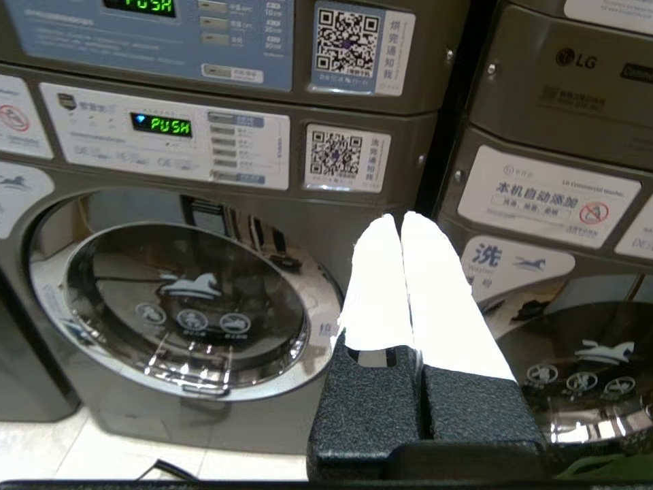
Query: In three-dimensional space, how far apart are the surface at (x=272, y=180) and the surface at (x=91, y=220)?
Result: About 29cm apart.
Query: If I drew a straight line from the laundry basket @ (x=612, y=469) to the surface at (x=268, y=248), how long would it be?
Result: Straight line: 88cm.
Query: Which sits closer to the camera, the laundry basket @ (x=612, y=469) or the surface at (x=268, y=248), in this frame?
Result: I'd say the surface at (x=268, y=248).
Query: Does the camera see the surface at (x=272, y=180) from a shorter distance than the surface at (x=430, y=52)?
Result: no
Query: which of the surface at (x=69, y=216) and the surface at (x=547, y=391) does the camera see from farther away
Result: Probably the surface at (x=547, y=391).
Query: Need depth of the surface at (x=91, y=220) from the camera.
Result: About 66cm.
